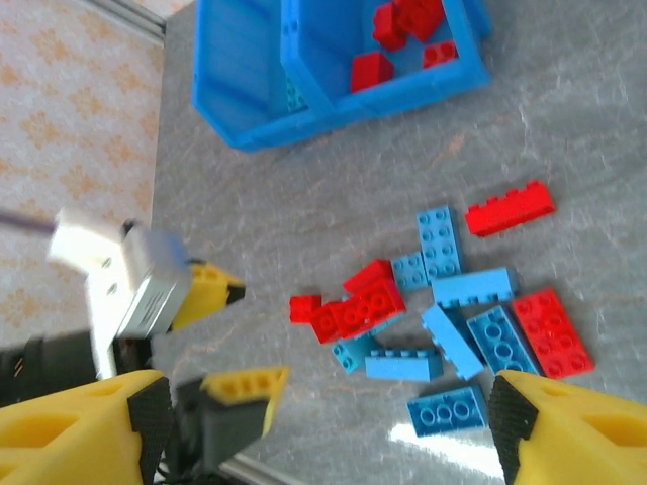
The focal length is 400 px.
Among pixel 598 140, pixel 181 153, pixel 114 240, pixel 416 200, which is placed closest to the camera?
pixel 114 240

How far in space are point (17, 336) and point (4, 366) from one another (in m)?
0.526

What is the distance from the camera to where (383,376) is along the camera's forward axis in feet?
1.186

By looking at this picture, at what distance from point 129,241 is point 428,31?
342 mm

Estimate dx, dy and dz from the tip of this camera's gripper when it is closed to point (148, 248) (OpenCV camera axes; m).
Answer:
(-0.088, -0.031, 0.098)

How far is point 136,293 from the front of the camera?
0.594 ft

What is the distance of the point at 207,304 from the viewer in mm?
299

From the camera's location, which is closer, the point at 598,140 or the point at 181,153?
the point at 598,140

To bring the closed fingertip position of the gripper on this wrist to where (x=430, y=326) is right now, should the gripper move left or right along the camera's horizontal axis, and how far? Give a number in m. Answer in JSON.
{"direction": "right", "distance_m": 0.088}

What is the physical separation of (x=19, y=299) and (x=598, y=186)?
76.8 cm

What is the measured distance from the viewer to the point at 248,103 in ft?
1.651

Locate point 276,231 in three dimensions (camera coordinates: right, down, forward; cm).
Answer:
(-6.5, -0.9, 50.6)

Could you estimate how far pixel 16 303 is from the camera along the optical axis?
0.607 meters

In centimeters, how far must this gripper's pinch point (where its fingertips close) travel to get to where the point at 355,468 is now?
37.3

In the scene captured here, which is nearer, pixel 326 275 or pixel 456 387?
pixel 456 387

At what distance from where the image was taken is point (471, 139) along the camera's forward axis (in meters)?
0.365

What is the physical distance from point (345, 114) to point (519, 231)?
198 mm

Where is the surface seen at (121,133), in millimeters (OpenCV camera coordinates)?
(-387, -198, 739)

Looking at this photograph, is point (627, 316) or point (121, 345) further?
point (627, 316)

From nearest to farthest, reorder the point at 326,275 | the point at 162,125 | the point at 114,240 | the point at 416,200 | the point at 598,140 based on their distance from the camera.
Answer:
the point at 114,240, the point at 598,140, the point at 416,200, the point at 326,275, the point at 162,125

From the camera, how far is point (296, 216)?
1.599 ft

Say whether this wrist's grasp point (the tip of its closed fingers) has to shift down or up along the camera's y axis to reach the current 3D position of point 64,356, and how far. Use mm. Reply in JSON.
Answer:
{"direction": "down", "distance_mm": 27}

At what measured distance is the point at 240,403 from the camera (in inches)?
8.38

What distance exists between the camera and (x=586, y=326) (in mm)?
298

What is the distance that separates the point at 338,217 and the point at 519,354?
22.8 cm

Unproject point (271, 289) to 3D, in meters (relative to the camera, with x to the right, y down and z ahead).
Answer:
(-0.071, 0.064, 0.501)

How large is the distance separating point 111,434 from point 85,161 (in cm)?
74.9
